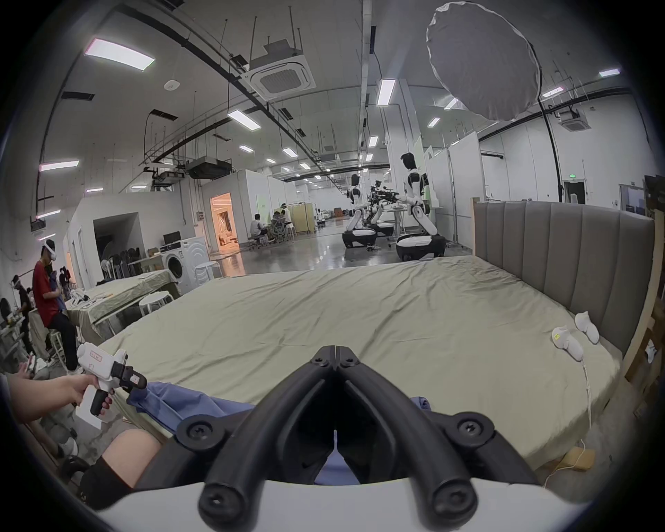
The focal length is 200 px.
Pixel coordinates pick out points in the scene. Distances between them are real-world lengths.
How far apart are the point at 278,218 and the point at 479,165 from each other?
6.458 metres

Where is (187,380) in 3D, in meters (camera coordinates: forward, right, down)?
(0.370, -0.383, 0.304)

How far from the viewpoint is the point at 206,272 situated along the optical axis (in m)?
2.465

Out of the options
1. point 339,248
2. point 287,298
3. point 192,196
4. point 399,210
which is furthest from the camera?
point 192,196

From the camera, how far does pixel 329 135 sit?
7947 millimetres

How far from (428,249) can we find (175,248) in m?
3.660

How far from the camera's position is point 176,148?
388.2cm

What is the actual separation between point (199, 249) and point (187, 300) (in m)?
2.154

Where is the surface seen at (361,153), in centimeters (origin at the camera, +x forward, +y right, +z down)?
(799.6, 134.0, -512.6)

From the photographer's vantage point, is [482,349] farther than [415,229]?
No

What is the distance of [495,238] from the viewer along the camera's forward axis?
0.815m

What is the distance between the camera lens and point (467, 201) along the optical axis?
2.519 metres

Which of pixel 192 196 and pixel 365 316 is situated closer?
pixel 365 316

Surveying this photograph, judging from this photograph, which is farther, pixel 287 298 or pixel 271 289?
pixel 271 289

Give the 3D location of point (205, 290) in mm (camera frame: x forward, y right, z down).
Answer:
(1155, -863, 165)

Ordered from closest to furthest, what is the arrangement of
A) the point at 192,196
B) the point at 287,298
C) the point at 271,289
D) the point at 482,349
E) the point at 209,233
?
1. the point at 482,349
2. the point at 287,298
3. the point at 271,289
4. the point at 192,196
5. the point at 209,233

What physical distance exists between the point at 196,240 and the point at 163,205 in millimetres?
5728

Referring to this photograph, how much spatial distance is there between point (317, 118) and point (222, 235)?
6454 millimetres

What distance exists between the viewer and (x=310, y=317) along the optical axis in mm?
672

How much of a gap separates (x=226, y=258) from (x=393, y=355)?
21.747ft

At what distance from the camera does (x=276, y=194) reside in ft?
26.715

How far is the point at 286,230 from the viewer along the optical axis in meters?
7.298

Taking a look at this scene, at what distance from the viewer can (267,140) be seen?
25.169 feet
